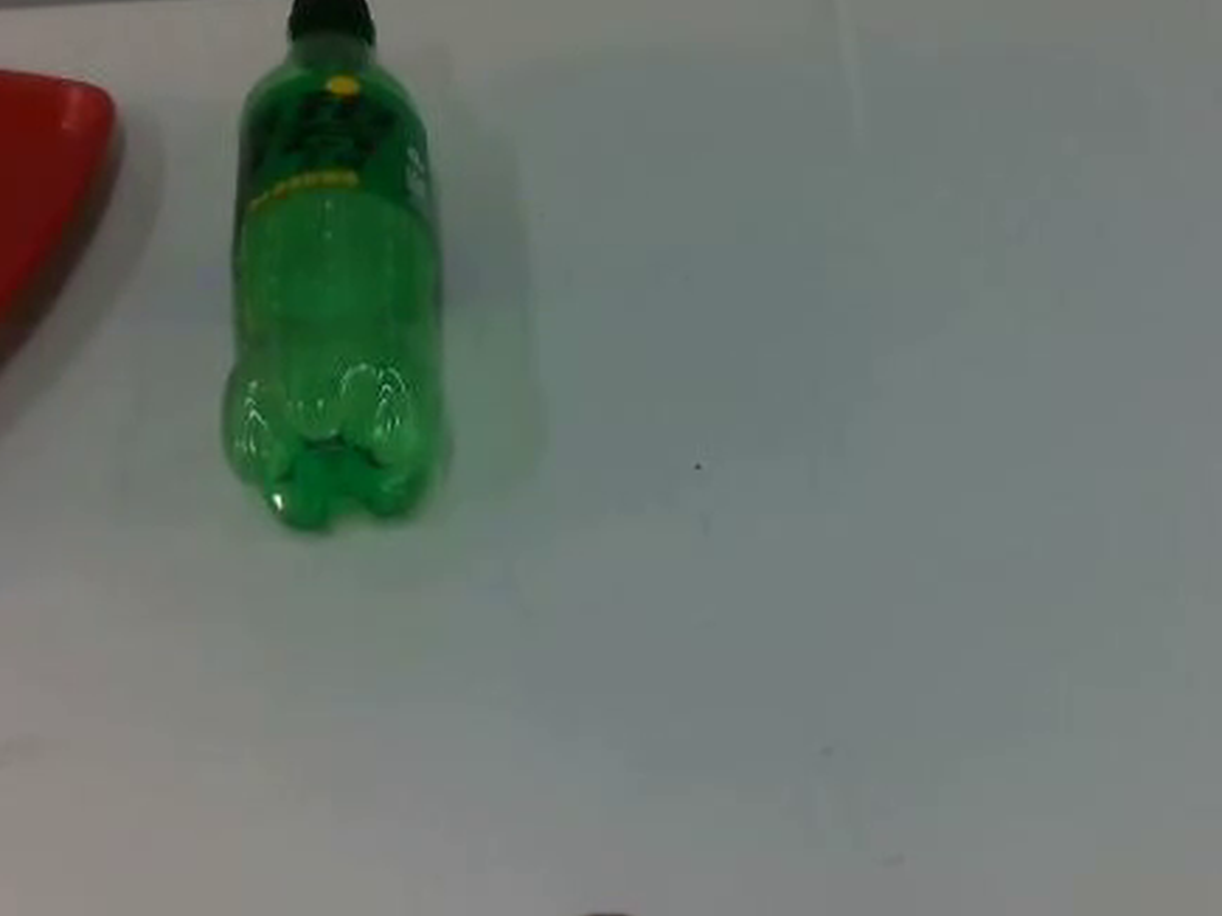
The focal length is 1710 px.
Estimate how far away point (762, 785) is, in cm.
45.1
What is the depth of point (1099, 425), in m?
0.53
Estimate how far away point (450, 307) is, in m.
0.58
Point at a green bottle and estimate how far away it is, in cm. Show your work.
Position in the image: (332, 422)
Opposite edges: (234, 256), (437, 251)
Apparent span = √((437 - 234)² + (256 - 251)²) = 203 px
True span ≈ 6.1 cm
Distance = focal length · true span / apparent span = 1710 · 6.1 / 203 = 51.4 cm
